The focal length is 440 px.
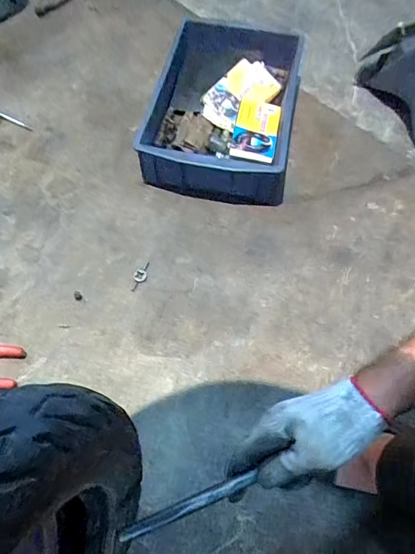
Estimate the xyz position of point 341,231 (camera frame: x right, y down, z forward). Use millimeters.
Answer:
(221, -75, 728)

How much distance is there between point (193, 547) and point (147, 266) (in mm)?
368

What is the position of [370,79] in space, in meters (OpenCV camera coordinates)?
(0.357, -0.432, 0.972)

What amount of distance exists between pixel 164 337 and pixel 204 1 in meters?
0.90

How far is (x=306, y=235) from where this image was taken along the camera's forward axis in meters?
0.71

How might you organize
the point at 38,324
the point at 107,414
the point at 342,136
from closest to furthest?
the point at 107,414, the point at 38,324, the point at 342,136

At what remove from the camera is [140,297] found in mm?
650

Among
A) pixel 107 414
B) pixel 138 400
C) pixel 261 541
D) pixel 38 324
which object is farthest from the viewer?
pixel 38 324

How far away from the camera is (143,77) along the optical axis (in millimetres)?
903

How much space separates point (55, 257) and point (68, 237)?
4.2 cm

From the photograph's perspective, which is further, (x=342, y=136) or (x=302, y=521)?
(x=342, y=136)

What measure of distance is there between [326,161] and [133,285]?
0.42 metres

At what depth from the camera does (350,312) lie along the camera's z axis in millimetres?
649

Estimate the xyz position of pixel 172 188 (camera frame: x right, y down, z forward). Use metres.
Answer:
(-0.058, -0.150, 0.747)

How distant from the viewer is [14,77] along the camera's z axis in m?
0.92

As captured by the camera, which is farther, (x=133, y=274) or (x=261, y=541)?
(x=133, y=274)

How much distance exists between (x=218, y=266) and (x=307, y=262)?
0.452 feet

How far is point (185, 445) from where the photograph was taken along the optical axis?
54.3 cm

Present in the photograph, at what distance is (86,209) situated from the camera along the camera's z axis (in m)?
0.73

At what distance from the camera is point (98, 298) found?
2.121 feet

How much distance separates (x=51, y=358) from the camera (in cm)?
59.7

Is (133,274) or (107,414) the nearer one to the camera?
(107,414)

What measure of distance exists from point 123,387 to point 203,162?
0.34 meters
